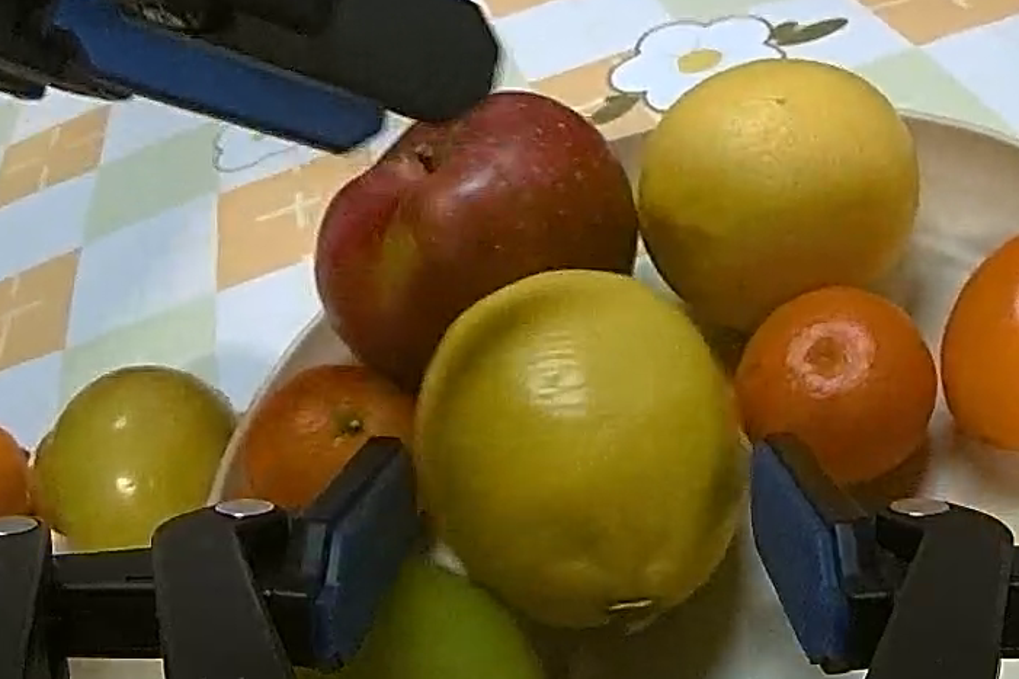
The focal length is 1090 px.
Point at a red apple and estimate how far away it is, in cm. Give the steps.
Position in the image: (474, 228)
Endpoints: (323, 304), (610, 151)
Size in pixels = √((610 - 323)² + (304 - 151)²) = 325 px
Actual size ≈ 6.5 cm
Distance = focal length × actual size / size in pixels = 1090 × 6.5 / 325 = 21.8 cm
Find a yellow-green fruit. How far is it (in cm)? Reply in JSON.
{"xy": [133, 454], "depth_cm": 20.1}
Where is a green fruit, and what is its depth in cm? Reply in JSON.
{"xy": [460, 657], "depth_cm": 14.2}
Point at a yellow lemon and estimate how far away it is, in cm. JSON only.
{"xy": [583, 447], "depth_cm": 15.0}
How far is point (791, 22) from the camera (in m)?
0.34
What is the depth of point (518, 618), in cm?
15.6
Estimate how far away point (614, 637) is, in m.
0.18
